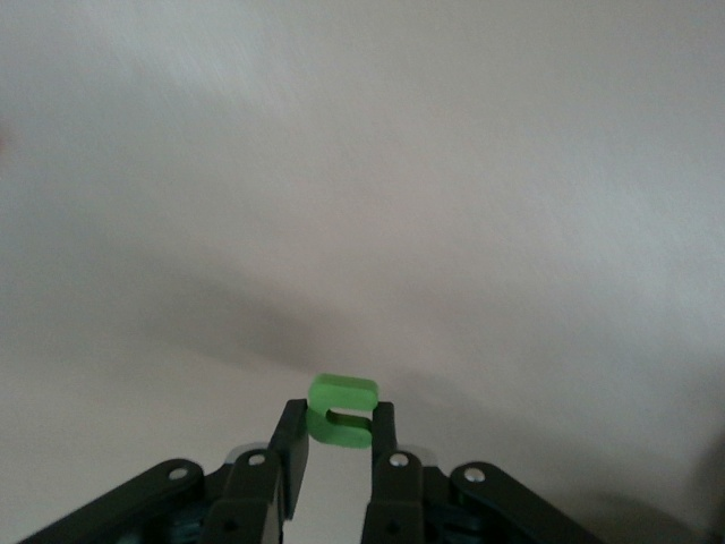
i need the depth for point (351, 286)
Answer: It's 20.8 cm away.
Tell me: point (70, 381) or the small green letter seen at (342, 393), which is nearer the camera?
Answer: The small green letter seen at (342, 393), by the look of it.
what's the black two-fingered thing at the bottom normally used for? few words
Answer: gripping and picking up objects
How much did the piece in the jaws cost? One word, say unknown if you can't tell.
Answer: Unknown
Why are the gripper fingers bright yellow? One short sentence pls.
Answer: The gripper fingers are black, not yellow.
